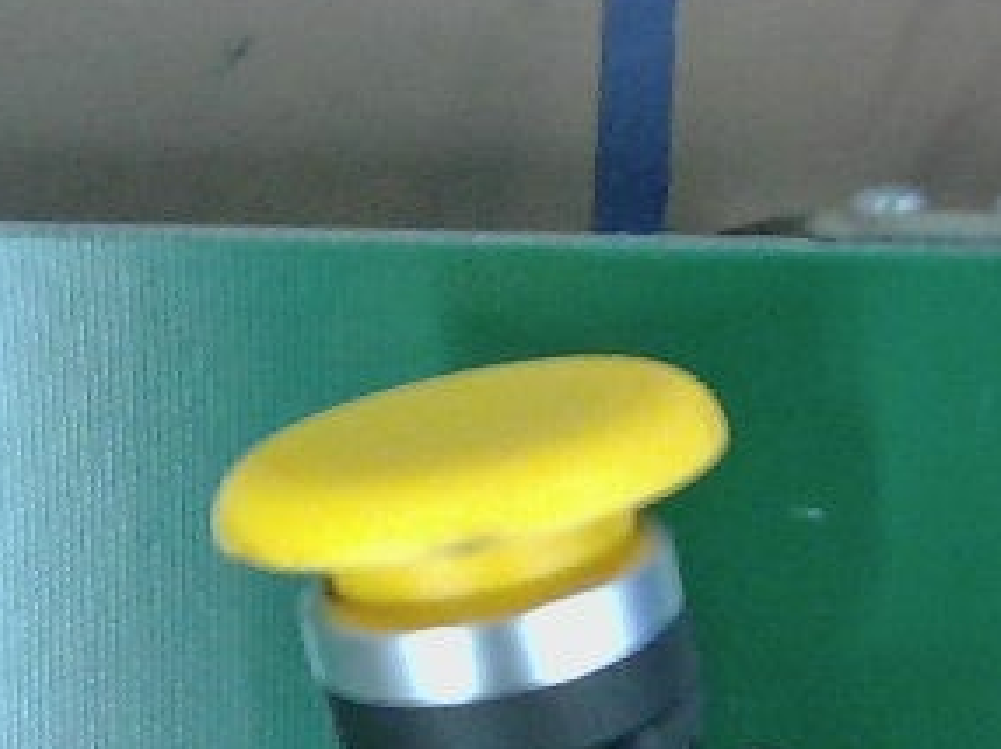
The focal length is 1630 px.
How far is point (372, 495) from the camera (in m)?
0.12
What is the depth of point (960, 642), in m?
0.16
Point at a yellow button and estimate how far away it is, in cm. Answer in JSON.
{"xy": [477, 488], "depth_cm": 12.4}
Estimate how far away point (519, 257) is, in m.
0.16
